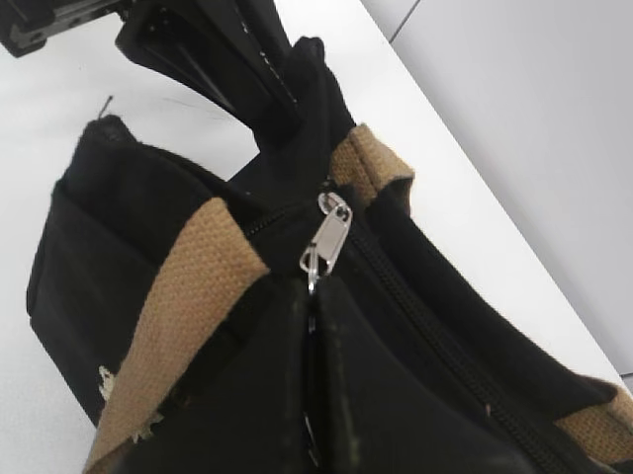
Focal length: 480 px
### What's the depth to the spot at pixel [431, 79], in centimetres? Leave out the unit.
50.5

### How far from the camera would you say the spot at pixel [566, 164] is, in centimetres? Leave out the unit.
42.0

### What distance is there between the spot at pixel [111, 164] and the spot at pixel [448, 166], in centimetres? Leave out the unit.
37.3

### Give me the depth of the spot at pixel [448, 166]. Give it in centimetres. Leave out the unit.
45.8

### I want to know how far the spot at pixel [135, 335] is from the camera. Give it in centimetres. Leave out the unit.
16.4

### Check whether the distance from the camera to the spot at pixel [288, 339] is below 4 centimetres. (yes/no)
no

